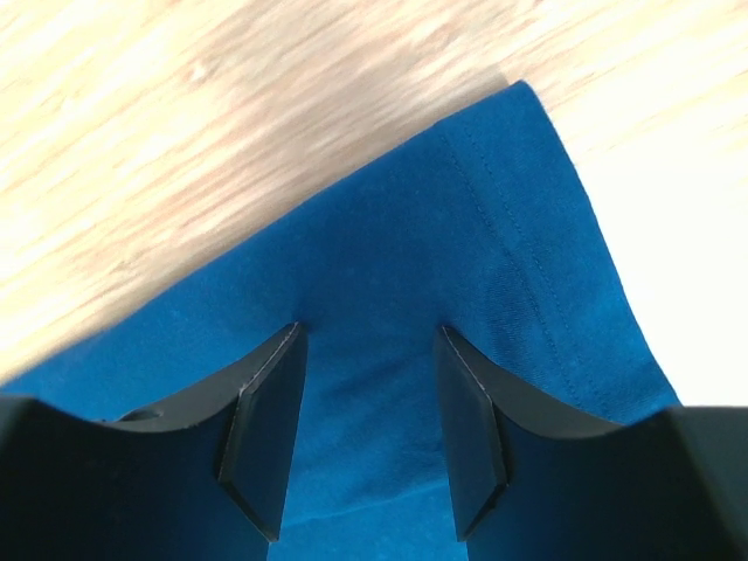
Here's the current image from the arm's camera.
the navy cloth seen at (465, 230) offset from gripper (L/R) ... Right by 3.0 cm
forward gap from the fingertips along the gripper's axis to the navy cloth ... 1.8 cm
